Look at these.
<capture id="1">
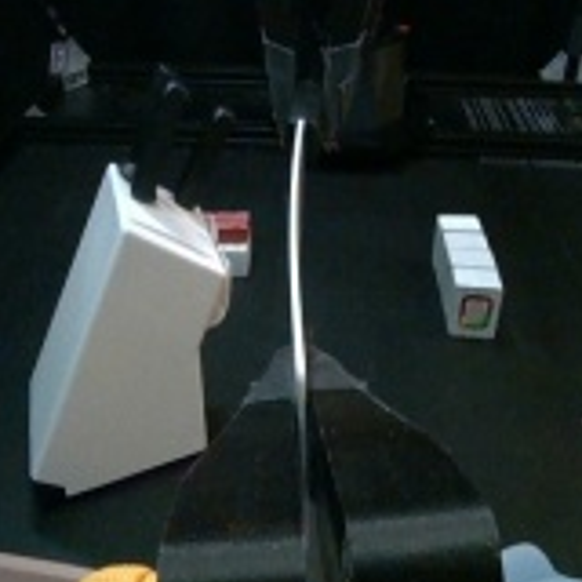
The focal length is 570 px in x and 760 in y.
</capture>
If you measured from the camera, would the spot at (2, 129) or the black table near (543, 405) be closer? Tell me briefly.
Closer: the black table near (543, 405)
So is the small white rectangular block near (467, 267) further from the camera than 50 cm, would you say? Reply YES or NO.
NO
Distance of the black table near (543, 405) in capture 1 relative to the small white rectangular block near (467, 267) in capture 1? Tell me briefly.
Just about 8 cm.
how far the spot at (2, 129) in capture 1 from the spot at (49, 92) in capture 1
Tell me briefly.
11 cm or so.
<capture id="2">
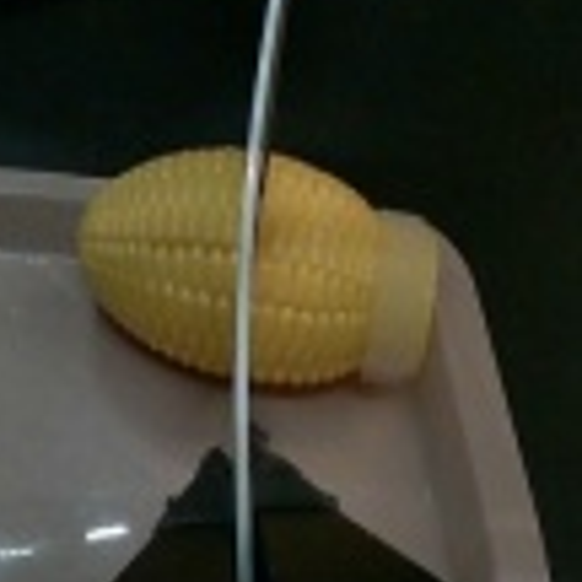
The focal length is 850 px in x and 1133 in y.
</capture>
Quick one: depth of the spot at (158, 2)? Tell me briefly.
Approximately 23 cm.
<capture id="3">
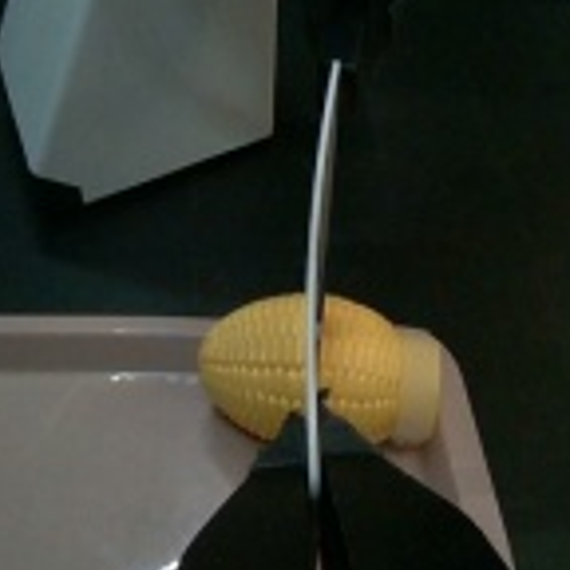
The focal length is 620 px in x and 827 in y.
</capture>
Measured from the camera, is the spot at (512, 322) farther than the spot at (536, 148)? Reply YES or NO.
NO
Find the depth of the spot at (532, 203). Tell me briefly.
About 25 cm from the camera.
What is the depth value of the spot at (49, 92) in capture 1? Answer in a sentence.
The depth is 73 cm.
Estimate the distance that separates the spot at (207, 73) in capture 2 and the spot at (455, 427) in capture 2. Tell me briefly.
Looks like 10 cm.
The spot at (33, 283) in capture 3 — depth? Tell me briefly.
Close to 22 cm.
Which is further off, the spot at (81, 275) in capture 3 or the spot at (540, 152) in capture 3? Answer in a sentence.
The farther one is the spot at (540, 152) in capture 3.
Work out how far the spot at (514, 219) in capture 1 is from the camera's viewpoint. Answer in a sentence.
It's 50 cm away.
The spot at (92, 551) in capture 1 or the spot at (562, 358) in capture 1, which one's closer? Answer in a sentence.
It looks like the spot at (92, 551) in capture 1 is nearer.
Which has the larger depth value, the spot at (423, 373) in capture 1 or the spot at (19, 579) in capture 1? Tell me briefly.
The spot at (423, 373) in capture 1.
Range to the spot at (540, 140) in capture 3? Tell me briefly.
Roughly 28 cm from the viewpoint.
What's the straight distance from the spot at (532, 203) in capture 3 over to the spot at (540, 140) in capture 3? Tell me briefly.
About 3 cm apart.
